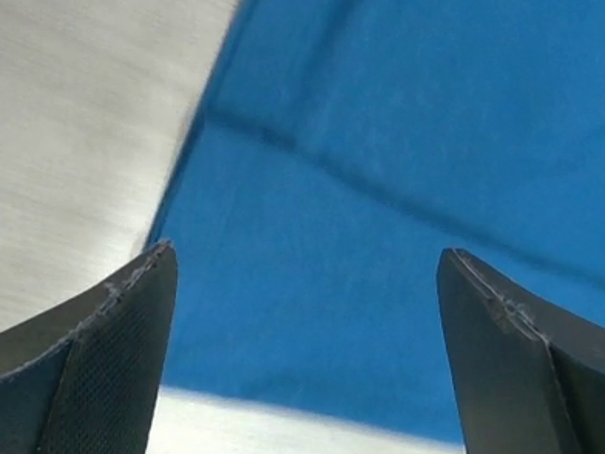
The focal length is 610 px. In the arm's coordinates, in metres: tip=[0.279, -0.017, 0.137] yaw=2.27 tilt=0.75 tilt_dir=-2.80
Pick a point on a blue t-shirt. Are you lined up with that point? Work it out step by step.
Blue t-shirt: pixel (510, 88)
Spot straight below the gripper: (224, 174)
Gap right in the image ≈ 0.144 m
Gap up in the image ≈ 0.036 m
Image right, in the arm's axes = (cos(yaw), sin(yaw)) = (cos(2.27), sin(2.27)) = (-0.644, 0.765)
Image up, in the arm's axes = (-sin(yaw), cos(yaw)) = (-0.765, -0.644)
Move = gap right · image right + gap up · image up = 0.144 · (-0.644, 0.765) + 0.036 · (-0.765, -0.644) = (-0.120, 0.087) m
Goal = tip + move = (0.279, -0.017) + (-0.120, 0.087) = (0.159, 0.070) m
Length of the move = √((-0.120)² + 0.087²) = 0.148 m
Lined up (within 0.02 m)? 0.148 ≥ 0.02, so no
